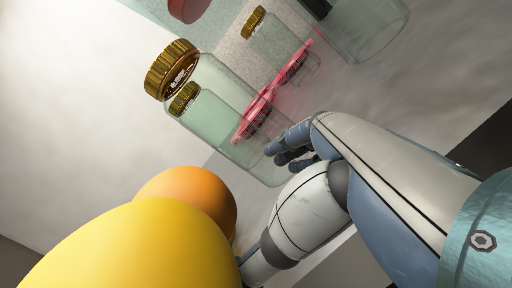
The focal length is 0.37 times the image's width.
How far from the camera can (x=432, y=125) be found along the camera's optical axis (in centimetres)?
14.6

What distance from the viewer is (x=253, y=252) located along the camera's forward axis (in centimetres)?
10.5

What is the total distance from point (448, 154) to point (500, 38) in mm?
103

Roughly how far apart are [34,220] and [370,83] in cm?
295.5

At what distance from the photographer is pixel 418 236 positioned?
0.158 feet

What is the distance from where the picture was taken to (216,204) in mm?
154

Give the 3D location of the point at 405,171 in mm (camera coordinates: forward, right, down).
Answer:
(59, 44, 8)

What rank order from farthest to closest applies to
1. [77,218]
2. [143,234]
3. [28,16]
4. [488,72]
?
[77,218]
[28,16]
[488,72]
[143,234]

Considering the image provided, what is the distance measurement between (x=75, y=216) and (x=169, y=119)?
139.2cm

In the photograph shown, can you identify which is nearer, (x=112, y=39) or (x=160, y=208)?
(x=160, y=208)

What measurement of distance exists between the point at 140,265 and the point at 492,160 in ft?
0.655

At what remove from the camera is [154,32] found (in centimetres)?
146.1

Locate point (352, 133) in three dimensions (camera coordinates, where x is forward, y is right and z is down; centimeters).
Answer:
(8.6, 4.1, -0.5)

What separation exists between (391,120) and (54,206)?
8.935 feet

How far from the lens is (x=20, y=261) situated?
6.322 ft

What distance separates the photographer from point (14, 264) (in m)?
1.887

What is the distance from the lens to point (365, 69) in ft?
0.974

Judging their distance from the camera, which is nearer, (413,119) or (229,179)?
(413,119)

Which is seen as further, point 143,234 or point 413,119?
point 413,119

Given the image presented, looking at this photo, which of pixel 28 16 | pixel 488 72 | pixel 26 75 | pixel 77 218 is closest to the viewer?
pixel 488 72

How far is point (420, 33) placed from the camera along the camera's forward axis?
0.236 m

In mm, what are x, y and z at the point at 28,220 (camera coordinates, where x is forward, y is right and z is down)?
(1937, -2198, 739)

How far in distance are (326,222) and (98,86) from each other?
2.011 meters
